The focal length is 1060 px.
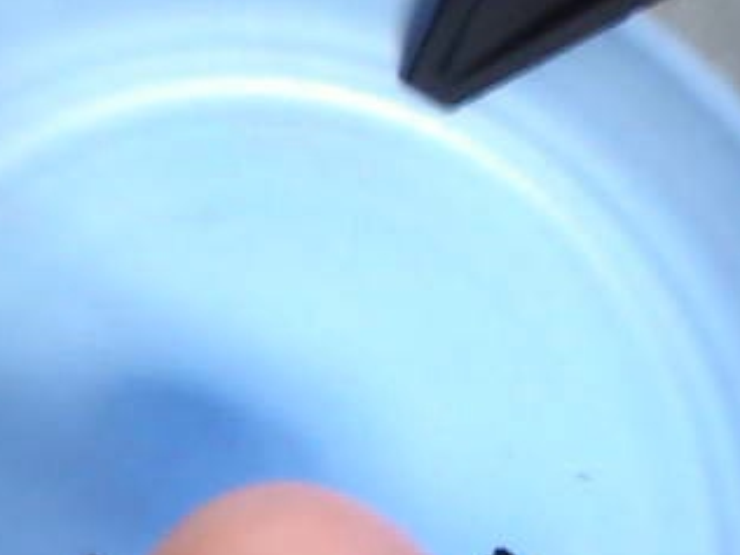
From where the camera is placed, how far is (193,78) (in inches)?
7.96

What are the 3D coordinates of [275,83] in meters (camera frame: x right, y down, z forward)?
(-0.018, -0.037, 0.206)

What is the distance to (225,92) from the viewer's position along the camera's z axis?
0.667ft

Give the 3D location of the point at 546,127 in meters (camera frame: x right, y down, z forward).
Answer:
(0.035, -0.029, 0.213)

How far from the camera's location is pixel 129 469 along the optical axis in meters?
0.176

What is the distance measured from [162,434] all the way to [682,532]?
0.310 feet

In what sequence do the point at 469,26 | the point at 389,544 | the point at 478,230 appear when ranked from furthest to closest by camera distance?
1. the point at 478,230
2. the point at 469,26
3. the point at 389,544

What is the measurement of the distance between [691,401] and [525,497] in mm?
39

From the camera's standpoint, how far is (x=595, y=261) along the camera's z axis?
0.207m

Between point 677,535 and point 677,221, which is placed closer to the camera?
point 677,535

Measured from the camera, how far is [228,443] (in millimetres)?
181

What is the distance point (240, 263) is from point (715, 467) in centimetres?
9.5

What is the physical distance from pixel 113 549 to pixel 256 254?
0.057 metres

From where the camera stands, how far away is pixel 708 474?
0.197m

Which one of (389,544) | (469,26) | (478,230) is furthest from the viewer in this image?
(478,230)

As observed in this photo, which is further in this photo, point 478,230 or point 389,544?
point 478,230

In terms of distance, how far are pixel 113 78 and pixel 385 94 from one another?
0.169 ft

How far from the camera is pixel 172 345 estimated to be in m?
0.184

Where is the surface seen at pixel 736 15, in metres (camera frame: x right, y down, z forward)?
(0.095, -0.068, 0.287)

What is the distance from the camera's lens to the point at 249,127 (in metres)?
0.202

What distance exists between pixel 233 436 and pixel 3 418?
0.038 meters

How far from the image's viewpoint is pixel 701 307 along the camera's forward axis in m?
0.211

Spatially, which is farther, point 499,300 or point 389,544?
point 499,300
